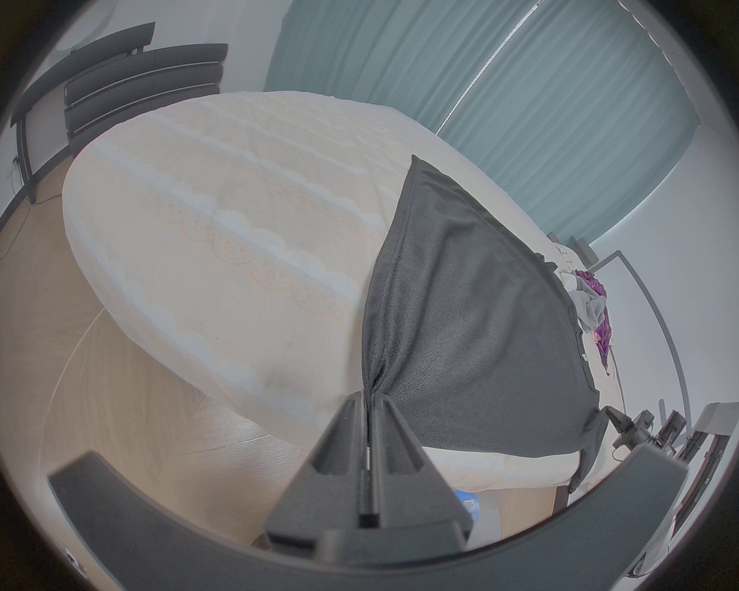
Q: which of the spot at pixel (482, 181) and the spot at pixel (211, 168) does the camera see from farther away
A: spot at pixel (482, 181)
Q: If I drew a straight line from the spot at pixel (345, 144) to the spot at pixel (211, 168), how long would it be? Answer in mm. Digits only.
A: 198
Q: How far away does the spot at pixel (305, 393) sit from the point where this was shot? Answer in mm. Digits only.
A: 96
Q: how far is the spot at pixel (482, 181) from the spot at pixel (407, 143) in real life
Answer in mm. Digits only.
A: 456
